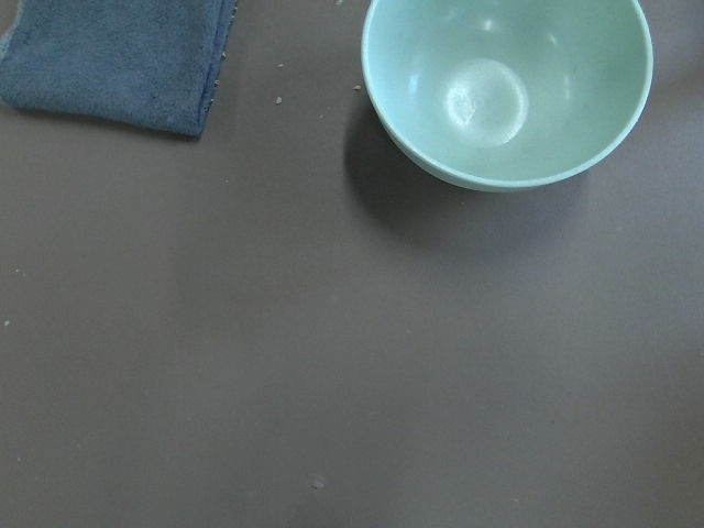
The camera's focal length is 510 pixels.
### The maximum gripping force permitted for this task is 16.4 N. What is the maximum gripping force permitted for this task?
The maximum permitted gripping force is 16.4 N.

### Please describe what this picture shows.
The picture shows an empty pale green bowl and a folded blue-grey cloth on a dark greyish-brown surface scattered with small crumbs.

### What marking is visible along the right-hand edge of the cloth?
A row of small, light-coloured stitches is visible along that edge.

### What is the distance between the camera and the point at (131, 439) (cm)? Digits only.
26.7

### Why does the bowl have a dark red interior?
The interior of the bowl is not dark red; it is pale mint green.

### In this picture, how far from the camera is the grey cloth at (117, 54) (cm)? Digits only.
29.1

### depth of the point at (80, 281)
(in cm) Digits only.
28.1

### Could you tell me how far apart the point at (273, 364) and the grey cloth at (117, 54) really are (cm)? Digits only.
19.8

